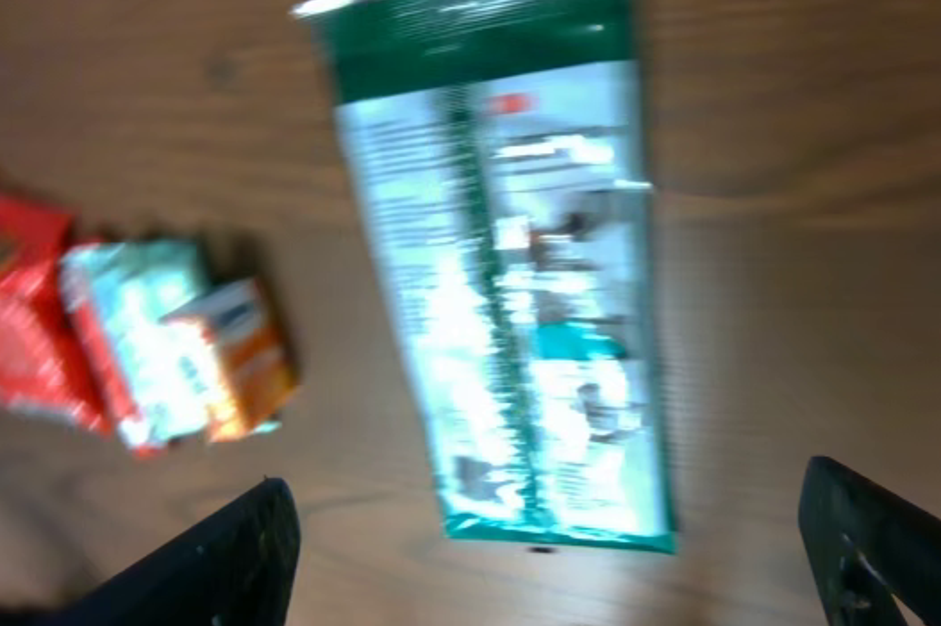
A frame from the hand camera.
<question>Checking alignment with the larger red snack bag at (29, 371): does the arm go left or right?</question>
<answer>left</answer>
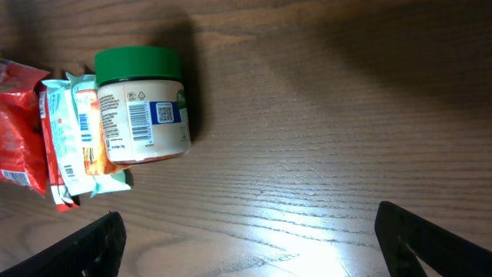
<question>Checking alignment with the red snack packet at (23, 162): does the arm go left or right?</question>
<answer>left</answer>
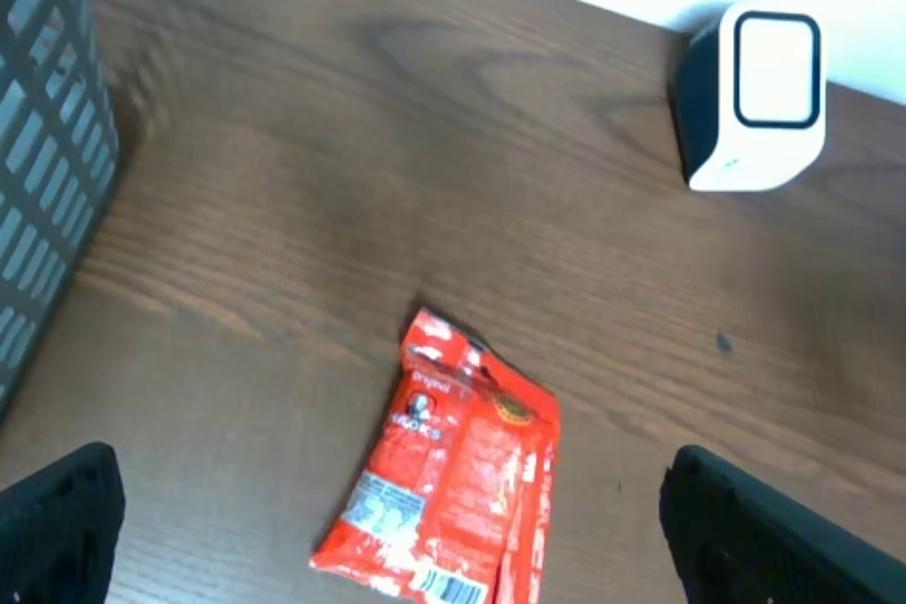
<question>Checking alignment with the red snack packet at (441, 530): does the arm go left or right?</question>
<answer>right</answer>
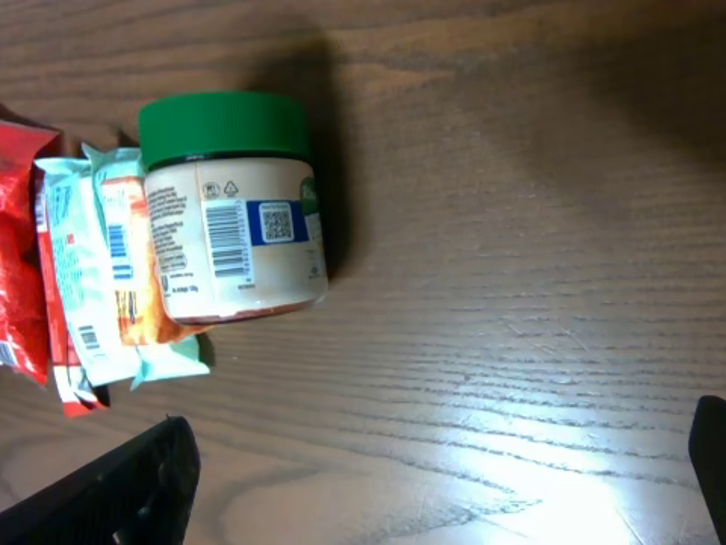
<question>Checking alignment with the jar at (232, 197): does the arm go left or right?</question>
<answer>left</answer>
